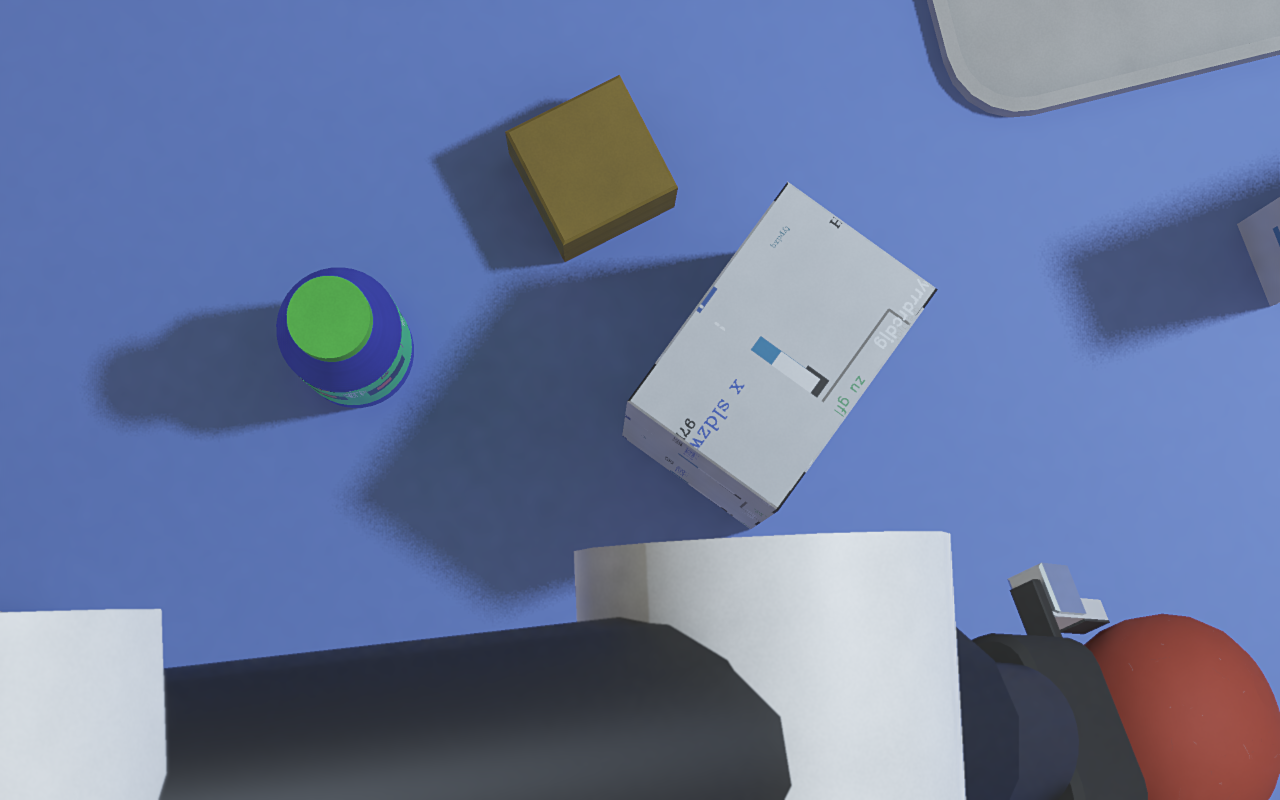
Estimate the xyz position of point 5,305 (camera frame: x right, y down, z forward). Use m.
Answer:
(-0.256, -0.038, 1.065)

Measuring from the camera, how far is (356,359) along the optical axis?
0.968 meters

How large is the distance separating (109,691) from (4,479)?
22.82 inches

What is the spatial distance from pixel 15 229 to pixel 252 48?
121 mm

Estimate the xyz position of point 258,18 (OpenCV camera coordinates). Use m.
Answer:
(-0.156, -0.156, 1.077)

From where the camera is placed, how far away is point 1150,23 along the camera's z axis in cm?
108.0

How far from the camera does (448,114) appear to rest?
3.527 ft

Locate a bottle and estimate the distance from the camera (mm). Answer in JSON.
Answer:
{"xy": [345, 337], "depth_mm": 949}

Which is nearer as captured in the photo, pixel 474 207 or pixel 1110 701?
pixel 1110 701

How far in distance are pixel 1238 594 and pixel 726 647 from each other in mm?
486

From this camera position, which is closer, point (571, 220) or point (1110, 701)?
point (1110, 701)

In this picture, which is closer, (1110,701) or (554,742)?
(554,742)

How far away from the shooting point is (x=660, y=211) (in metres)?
1.064

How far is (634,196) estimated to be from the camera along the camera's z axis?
1023mm

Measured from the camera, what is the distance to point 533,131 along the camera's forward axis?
3.360ft

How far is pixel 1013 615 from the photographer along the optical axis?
1.061 metres

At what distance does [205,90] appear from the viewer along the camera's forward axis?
3.524 feet

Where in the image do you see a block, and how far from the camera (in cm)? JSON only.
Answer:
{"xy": [592, 168], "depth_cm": 102.3}

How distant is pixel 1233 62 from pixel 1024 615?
1.062ft
